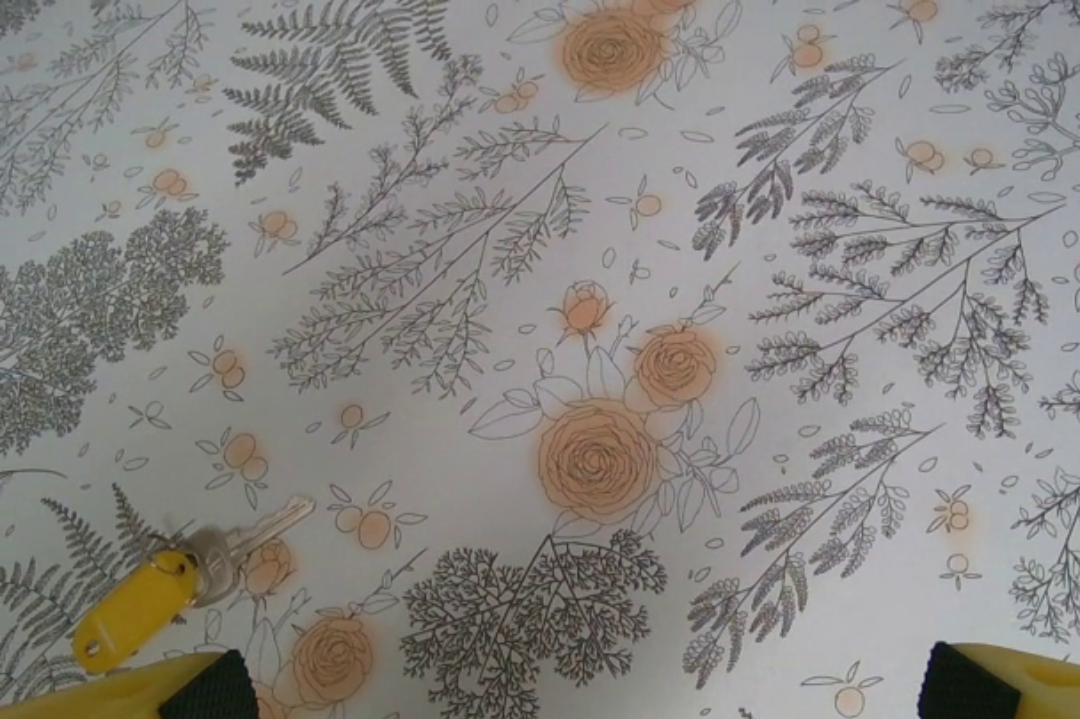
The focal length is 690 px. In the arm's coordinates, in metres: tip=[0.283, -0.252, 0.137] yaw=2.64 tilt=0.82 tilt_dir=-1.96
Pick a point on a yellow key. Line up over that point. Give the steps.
Yellow key: at (146, 602)
Where the gripper would land: (638, 684)
Offset right in the picture: about -0.162 m
Offset up in the picture: about 0.027 m
Picture right, in the arm's axes = (cos(yaw), sin(yaw)) = (cos(2.64), sin(2.64)) = (-0.877, 0.481)
Picture up, in the arm's axes = (-sin(yaw), cos(yaw)) = (-0.481, -0.877)
Move = offset right * picture right + offset up * picture up = -0.162 * (-0.877, 0.481) + 0.027 * (-0.481, -0.877) = (0.129, -0.102) m
Target = tip + move = (0.283, -0.252) + (0.129, -0.102) = (0.412, -0.354) m
Length of the move = sqrt(0.129^2 + (-0.102)^2) = 0.164 m
Already lined up (within 0.02 m)? 0.164 >= 0.02, so no
